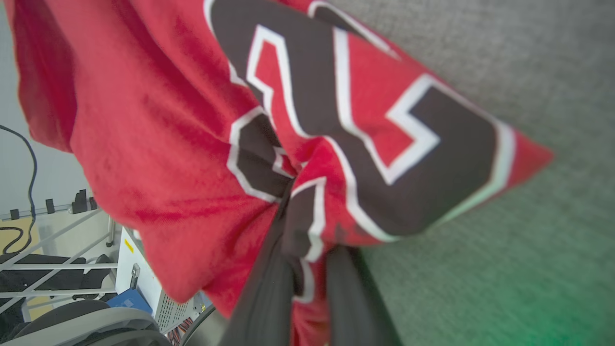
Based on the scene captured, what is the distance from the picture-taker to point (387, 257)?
68 millimetres

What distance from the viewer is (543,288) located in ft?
0.150

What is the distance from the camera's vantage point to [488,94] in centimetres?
4.6

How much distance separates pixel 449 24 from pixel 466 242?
48 mm

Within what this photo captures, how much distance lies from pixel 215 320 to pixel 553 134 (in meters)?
0.414

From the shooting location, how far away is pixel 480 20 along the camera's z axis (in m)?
0.044

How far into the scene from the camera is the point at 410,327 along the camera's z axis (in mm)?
67

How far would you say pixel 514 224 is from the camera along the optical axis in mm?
47

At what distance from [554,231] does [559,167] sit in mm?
13

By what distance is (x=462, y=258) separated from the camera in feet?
0.177

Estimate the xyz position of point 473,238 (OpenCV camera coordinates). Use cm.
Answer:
(3.8, 1.5, 5.2)

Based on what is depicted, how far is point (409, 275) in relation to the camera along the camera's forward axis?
0.063 m

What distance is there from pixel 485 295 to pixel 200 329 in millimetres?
403

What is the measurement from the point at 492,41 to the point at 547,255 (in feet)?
0.145

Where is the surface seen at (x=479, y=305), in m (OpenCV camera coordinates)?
(0.041, 0.032, 0.054)

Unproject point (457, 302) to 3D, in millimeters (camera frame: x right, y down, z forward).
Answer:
(38, 33, 57)

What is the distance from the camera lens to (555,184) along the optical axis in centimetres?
4.2

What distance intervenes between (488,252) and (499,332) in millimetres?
21
